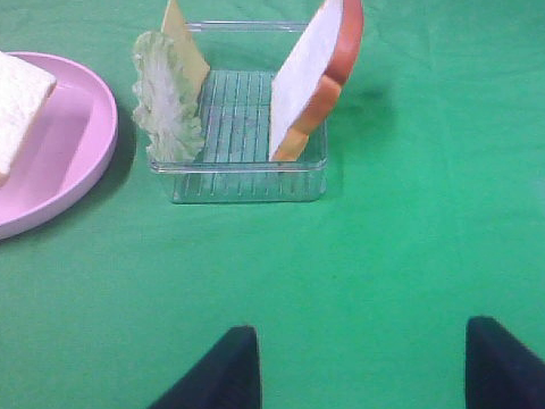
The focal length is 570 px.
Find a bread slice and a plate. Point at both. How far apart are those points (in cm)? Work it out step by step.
Bread slice: at (308, 83), depth ≈ 44.0 cm
Plate: at (66, 153), depth ≈ 47.1 cm
Gap in the image plane ≈ 20.8 cm
Depth gap = 47.1 − 44.0 = 3.1 cm
Straight-line distance = √(gap in the image plane² + depth gap²) = √(20.8² + 3.1²) = 21.0 cm
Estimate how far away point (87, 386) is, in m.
0.355
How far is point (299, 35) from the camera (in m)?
0.554
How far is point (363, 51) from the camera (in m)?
0.602
